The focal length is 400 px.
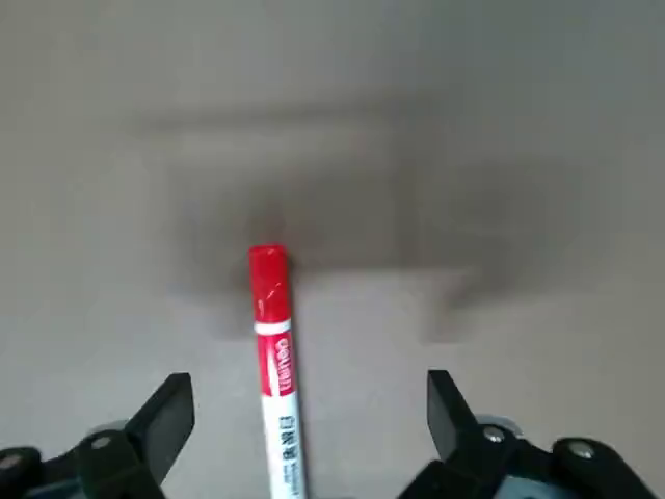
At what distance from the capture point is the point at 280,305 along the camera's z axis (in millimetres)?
166

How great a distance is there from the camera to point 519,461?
91 millimetres

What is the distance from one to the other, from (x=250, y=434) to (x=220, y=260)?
0.263ft

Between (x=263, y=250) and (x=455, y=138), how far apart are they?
9.1 centimetres

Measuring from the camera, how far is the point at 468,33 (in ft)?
0.52

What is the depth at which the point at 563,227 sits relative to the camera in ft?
0.55

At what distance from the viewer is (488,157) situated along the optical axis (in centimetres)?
16.5

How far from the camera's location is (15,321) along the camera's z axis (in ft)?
0.59

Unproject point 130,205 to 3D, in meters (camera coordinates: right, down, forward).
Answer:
(-0.087, -0.020, 0.172)

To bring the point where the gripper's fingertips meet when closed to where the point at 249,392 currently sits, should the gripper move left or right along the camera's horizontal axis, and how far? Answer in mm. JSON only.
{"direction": "left", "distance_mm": 29}

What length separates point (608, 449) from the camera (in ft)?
0.30

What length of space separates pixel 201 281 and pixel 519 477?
136mm

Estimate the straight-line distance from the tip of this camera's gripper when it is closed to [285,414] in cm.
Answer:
2.6

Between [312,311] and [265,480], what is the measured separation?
8.4cm

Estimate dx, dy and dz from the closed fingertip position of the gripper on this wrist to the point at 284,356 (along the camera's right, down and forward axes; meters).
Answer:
(-0.012, -0.011, 0.013)

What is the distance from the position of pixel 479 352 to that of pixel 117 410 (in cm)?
16.5

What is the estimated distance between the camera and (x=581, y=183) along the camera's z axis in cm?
16.4

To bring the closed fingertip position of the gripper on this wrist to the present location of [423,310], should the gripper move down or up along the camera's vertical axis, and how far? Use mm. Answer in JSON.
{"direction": "up", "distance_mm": 29}

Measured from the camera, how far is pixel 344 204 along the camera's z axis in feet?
0.55

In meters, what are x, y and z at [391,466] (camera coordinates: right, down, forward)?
(0.026, 0.098, 0.182)

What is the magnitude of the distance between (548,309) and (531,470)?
0.10m

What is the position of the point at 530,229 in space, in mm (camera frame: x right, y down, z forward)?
(82, -9, 168)
